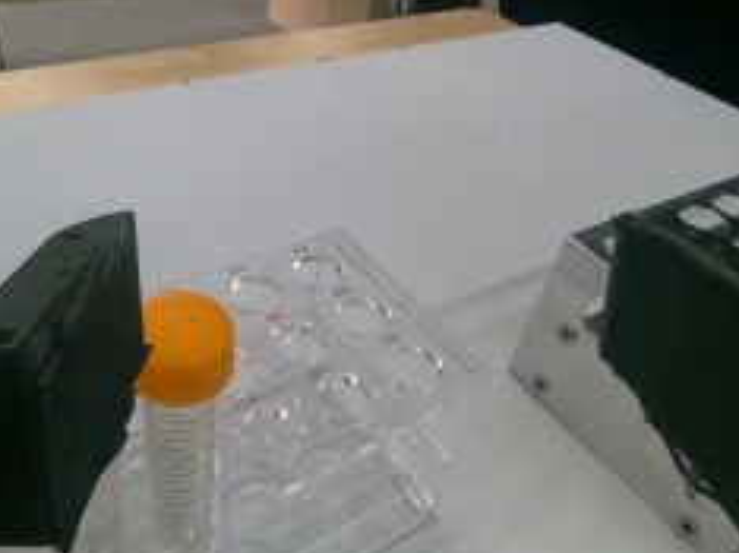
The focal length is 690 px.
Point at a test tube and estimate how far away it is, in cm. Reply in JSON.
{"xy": [187, 327], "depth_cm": 12.9}
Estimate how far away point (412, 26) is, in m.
0.67
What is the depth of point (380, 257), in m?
0.35
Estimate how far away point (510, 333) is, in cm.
31.4
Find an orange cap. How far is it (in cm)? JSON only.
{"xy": [184, 377], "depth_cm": 12.4}
